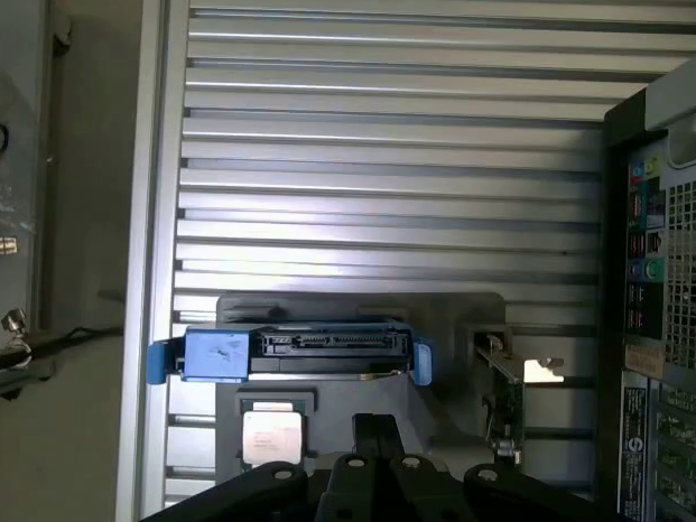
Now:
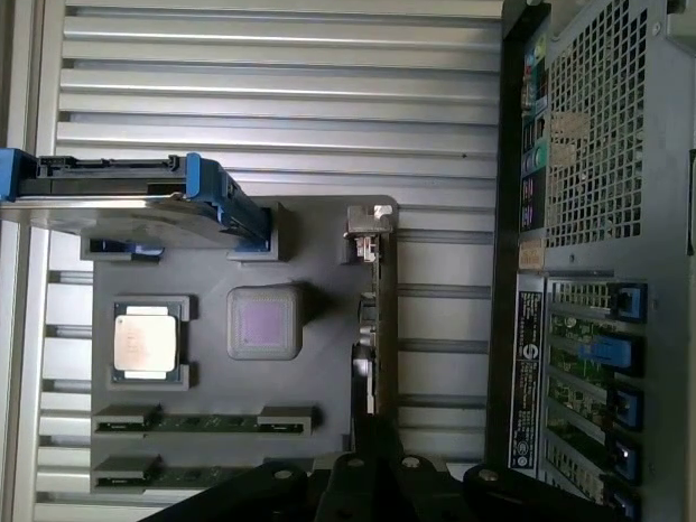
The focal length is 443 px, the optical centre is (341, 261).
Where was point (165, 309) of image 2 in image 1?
[290, 405]
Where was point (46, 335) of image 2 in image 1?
[168, 424]
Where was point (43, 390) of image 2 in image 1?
[167, 476]
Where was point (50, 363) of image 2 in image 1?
[173, 451]
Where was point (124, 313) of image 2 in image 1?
[251, 409]
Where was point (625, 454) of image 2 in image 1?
out of view
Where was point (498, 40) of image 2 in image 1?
[598, 143]
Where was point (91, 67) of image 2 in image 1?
[207, 166]
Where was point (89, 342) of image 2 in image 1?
[211, 431]
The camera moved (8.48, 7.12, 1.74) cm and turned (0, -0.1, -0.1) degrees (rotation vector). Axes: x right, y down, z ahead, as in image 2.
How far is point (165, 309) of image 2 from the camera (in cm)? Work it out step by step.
In image 1: (290, 405)
Lens distortion: small
Corrected for the turn = (290, 405) rotated by (0, 0.1, 0.1) degrees = (291, 405)
Disparity in x = 291 - 165 = 126 px
Pixels from centre = 291 - 341 = -50 px
Depth = (focal length * move right - pixels from centre * move ahead) / disparity = (443 * 8.48 - (-50) * 1.74) / 126 = (3756.64 - (-87)) / 126 = 3843.64 / 126 = 30.5 cm
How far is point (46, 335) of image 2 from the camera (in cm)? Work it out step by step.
In image 1: (168, 424)
Lens distortion: small
Corrected for the turn = (168, 424) rotated by (0, 0.1, 0.1) degrees = (169, 424)
Disparity in x = 169 - 46 = 123 px
Pixels from centre = 169 - 341 = -172 px
Depth = (focal length * move right - pixels from centre * move ahead) / disparity = (443 * 8.48 - (-172) * 1.74) / 123 = (3756.64 - (-299.28)) / 123 = 4055.92 / 123 = 33.0 cm
